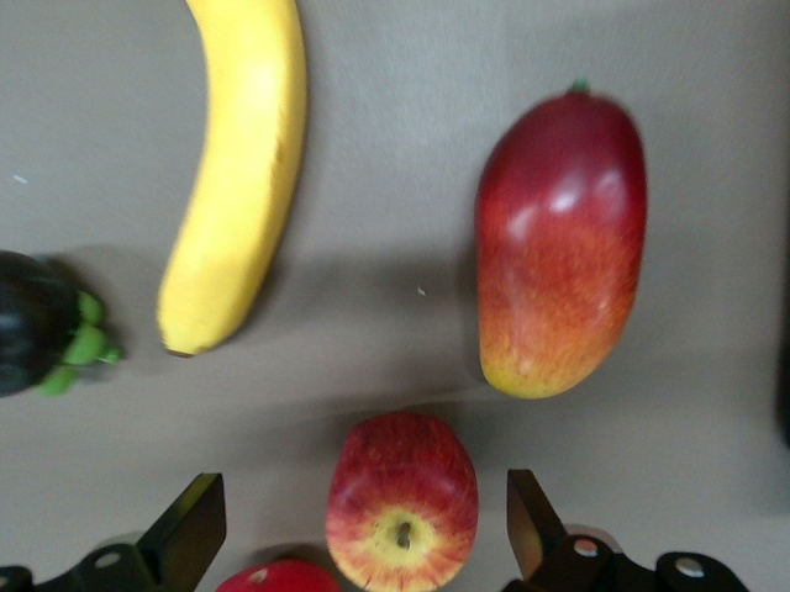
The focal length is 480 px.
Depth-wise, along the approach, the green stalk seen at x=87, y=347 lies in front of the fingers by 5.3 cm.
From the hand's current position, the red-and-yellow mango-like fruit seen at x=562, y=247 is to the right.
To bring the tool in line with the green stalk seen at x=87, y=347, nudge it left.
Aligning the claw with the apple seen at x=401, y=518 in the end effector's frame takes 1.1 cm right and 2.5 cm down.
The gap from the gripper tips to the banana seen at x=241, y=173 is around 12.2 cm.
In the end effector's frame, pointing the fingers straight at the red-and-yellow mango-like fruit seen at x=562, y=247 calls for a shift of 6.6 cm right and 8.0 cm up.
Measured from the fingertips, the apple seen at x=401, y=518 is 3.4 cm away.
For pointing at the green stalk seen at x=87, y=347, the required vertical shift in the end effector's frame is up.
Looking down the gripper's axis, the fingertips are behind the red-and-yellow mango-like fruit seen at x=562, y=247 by 0.5 cm.
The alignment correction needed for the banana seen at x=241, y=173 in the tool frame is 4.9 cm left and 10.9 cm up.
